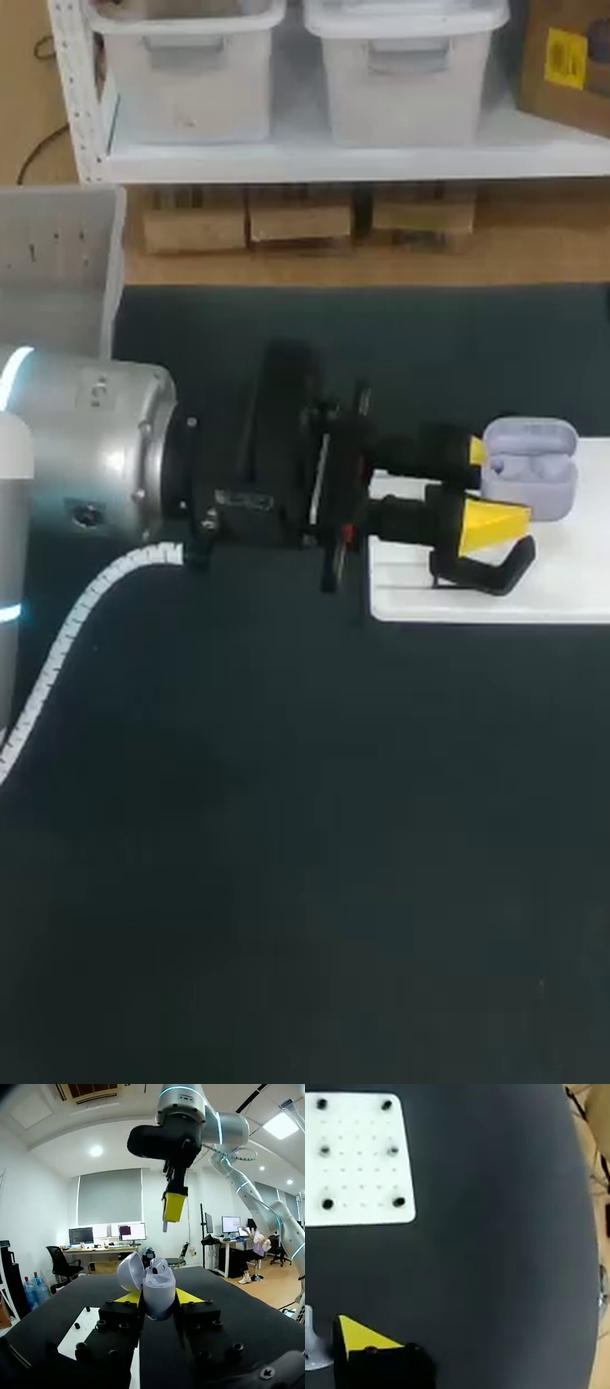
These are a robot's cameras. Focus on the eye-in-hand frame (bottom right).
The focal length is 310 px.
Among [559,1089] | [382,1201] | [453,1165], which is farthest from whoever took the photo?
[559,1089]

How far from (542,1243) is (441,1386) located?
0.796 feet

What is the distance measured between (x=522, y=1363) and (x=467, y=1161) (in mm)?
297

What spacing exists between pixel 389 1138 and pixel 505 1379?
0.363 metres

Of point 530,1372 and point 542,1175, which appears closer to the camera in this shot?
point 530,1372

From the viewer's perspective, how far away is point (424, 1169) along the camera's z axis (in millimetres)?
366

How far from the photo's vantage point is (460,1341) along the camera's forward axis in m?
0.376

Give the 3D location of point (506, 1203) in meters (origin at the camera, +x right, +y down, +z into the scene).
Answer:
(0.071, -0.044, 0.426)

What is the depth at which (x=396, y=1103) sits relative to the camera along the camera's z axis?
0.351 metres

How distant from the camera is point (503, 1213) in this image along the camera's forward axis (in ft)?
1.382

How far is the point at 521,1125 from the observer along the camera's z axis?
1.512 ft

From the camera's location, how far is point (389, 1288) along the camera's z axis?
0.335 m

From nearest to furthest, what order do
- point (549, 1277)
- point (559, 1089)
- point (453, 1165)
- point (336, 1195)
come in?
point (336, 1195) → point (453, 1165) → point (549, 1277) → point (559, 1089)

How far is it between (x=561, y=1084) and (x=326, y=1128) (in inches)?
18.81

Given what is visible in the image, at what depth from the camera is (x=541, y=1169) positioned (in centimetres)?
47.1

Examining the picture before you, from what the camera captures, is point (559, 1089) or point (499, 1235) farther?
point (559, 1089)

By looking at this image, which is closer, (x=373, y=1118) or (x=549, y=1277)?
(x=373, y=1118)

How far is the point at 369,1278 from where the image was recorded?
0.324 metres

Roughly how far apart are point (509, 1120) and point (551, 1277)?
0.784 feet

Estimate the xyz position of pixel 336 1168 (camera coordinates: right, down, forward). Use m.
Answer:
(-0.130, -0.075, 0.309)

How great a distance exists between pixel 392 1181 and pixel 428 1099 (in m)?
0.132

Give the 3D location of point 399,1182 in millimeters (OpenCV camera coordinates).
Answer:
(-66, -61, 344)

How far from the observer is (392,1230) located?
1.116 ft
